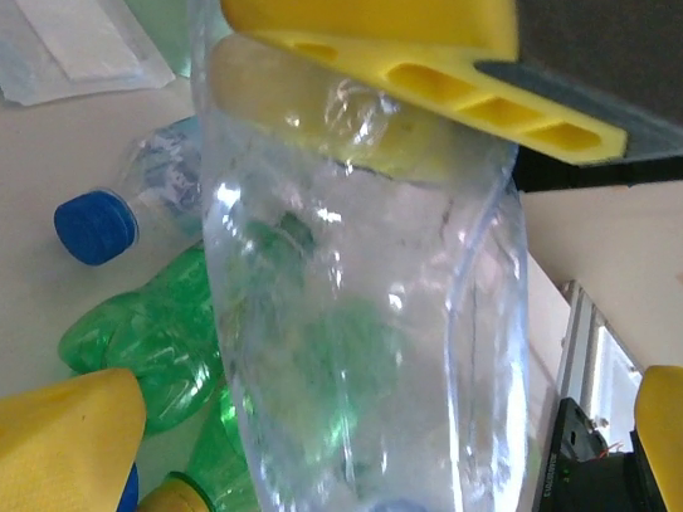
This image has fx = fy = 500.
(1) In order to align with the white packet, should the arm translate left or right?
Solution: left
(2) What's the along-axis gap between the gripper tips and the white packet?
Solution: 24.1 cm
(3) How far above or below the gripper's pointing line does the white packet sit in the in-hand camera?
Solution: 3.9 cm up
